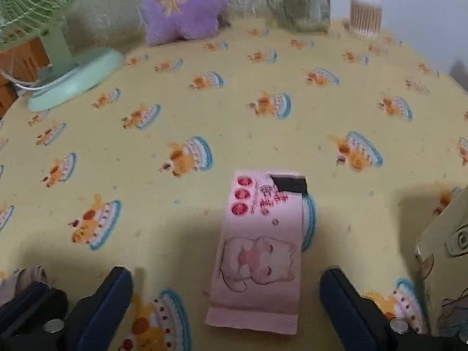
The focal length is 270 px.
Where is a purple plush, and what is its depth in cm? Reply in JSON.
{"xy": [183, 3], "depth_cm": 30.9}
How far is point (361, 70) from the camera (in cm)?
24.6
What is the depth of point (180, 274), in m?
0.129
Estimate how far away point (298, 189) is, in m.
0.144
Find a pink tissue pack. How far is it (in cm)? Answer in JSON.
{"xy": [255, 279], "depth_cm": 11.3}
